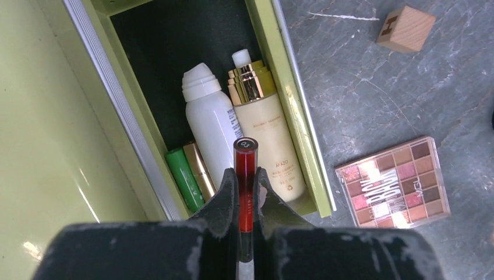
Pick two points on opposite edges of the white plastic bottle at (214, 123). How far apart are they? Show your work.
True size ≈ 4.2 cm
Edge pixels: (193, 132), (235, 115)
Size in the image = √((235 - 193)² + (132 - 115)²) = 45 px
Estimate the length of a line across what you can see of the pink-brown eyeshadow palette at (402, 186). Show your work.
True size ≈ 10.4 cm
Edge pixels: (349, 204), (441, 174)
Size in the image = √((441 - 349)² + (204 - 174)²) = 97 px
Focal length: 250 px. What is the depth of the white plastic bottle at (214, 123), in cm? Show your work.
Distance = focal length × true size / size in the image = 250 × 4.2 / 45 = 23.3 cm
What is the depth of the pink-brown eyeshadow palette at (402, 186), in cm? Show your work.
Distance = focal length × true size / size in the image = 250 × 10.4 / 97 = 26.8 cm
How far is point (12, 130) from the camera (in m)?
0.094
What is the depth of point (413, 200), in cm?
29.0
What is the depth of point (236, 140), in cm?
13.4
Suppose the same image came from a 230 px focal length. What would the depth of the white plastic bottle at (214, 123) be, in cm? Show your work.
Distance = focal length × true size / size in the image = 230 × 4.2 / 45 = 21.5 cm
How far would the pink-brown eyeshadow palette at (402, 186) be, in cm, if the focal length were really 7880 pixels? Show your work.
Distance = focal length × true size / size in the image = 7880 × 10.4 / 97 = 844.9 cm
